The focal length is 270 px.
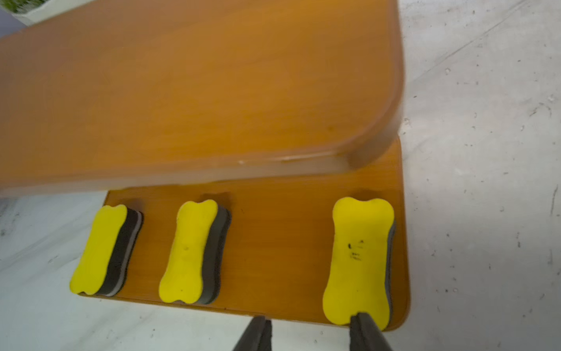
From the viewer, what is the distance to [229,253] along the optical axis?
216 mm

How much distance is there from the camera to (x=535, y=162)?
0.158m

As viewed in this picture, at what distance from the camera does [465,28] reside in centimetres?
21.7

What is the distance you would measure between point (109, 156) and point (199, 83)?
3.6 centimetres

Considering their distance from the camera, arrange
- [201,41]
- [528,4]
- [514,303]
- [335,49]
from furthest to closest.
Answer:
[528,4]
[514,303]
[201,41]
[335,49]

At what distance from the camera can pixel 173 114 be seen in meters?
0.085

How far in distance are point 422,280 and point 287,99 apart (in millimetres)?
151

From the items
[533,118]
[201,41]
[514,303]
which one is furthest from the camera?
[533,118]

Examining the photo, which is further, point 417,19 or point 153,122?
point 417,19

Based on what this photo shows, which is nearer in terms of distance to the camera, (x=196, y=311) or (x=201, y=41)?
(x=201, y=41)

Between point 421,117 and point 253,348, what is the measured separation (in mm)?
196

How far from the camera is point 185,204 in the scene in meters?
0.225

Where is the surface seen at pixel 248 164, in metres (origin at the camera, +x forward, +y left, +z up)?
(0.067, 0.007, 0.003)

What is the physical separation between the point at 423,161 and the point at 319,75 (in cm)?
15.7

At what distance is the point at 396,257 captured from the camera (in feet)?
0.533

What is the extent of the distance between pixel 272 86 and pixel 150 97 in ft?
0.150

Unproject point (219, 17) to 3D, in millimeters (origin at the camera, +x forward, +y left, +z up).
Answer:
(96, 21, 51)

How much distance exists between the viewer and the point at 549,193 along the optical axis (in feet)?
0.487

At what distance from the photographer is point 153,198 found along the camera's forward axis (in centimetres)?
27.5

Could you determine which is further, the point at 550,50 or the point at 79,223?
the point at 79,223

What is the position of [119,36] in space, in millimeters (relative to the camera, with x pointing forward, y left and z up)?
(120, 67, 54)

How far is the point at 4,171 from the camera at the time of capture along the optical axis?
0.113 meters

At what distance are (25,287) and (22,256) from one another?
0.043 metres
